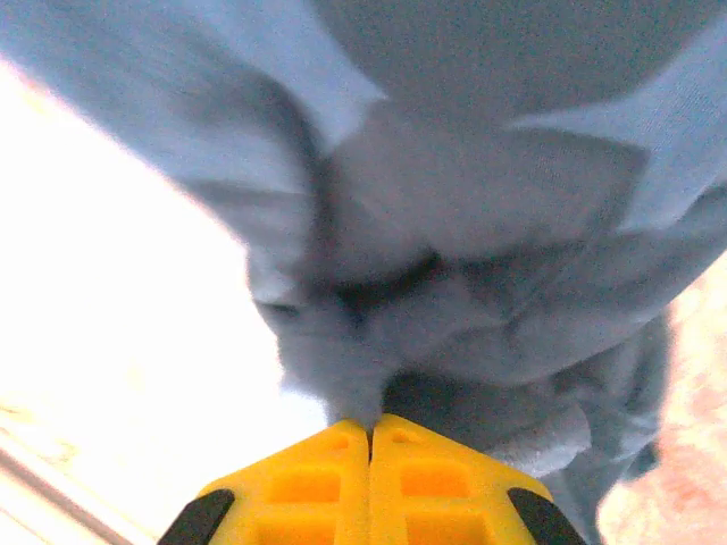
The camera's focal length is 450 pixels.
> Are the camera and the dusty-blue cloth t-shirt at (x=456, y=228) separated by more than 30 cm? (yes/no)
no
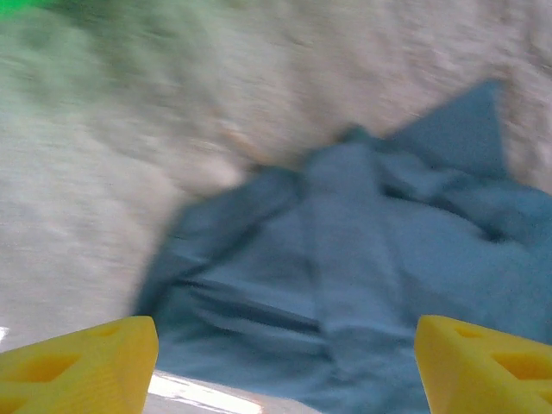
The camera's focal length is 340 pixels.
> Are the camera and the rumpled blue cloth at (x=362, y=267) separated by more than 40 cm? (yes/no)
no
